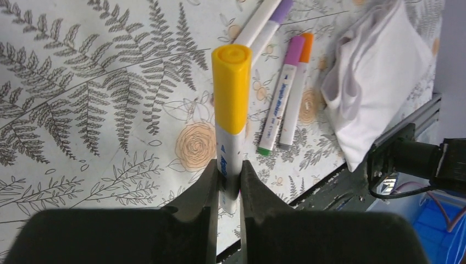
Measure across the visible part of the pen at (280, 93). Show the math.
Physical size ≈ 12.3 cm
Opposite edges: (263, 155), (298, 35)
Size in pixels = √((298 - 263)² + (155 - 35)²) = 125 px
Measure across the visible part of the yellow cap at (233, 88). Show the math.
Physical size ≈ 1.1 cm
Opposite edges: (213, 87), (248, 90)
Size in pixels = √((248 - 213)² + (90 - 87)²) = 35 px
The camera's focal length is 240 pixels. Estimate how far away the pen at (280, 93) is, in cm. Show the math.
Distance from the camera = focal length · physical size / size in pixels = 240 · 12.3 / 125 = 23.6 cm
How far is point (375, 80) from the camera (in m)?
0.317
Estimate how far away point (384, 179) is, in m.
0.448
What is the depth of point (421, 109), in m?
0.543
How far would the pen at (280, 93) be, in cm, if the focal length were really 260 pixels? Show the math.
Distance from the camera = focal length · physical size / size in pixels = 260 · 12.3 / 125 = 25.6 cm
